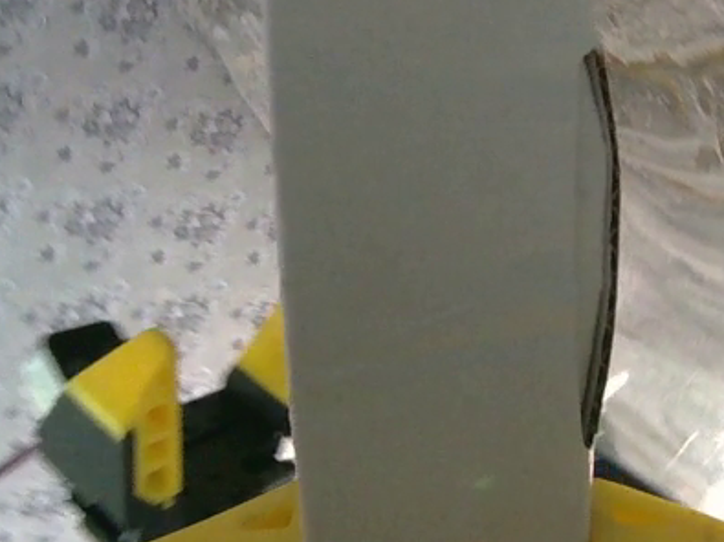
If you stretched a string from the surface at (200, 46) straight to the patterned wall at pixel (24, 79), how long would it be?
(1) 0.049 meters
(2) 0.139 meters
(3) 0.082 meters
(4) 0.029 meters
(2) 0.139 meters
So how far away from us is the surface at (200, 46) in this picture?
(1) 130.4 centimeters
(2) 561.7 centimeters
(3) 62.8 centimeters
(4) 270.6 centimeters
(3) 62.8 centimeters
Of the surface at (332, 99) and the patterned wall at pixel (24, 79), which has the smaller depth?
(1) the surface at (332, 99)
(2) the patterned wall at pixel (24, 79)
(1) the surface at (332, 99)
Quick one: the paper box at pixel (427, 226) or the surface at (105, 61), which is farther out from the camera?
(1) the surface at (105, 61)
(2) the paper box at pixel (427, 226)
(1) the surface at (105, 61)
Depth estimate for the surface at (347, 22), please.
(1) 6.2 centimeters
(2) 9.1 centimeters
(1) 6.2 centimeters
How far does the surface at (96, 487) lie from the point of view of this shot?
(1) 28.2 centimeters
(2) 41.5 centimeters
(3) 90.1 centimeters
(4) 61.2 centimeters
(1) 28.2 centimeters
